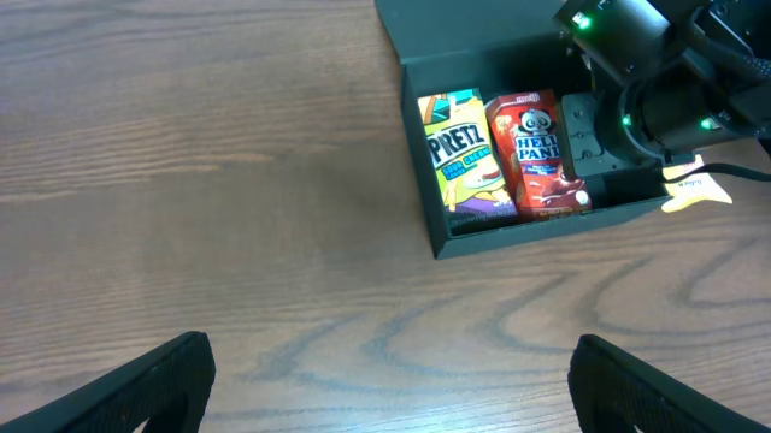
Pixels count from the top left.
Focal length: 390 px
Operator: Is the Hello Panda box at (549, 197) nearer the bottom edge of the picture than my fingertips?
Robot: no
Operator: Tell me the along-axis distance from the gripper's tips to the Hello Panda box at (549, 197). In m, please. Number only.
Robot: 0.262
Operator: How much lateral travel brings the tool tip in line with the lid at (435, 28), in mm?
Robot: right: 49
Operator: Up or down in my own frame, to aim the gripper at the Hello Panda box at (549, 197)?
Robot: down
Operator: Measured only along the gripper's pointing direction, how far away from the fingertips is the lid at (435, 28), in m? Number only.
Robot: 0.384
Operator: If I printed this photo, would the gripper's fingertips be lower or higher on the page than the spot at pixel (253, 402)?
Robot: higher
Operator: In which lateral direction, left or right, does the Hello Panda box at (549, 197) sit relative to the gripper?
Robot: right
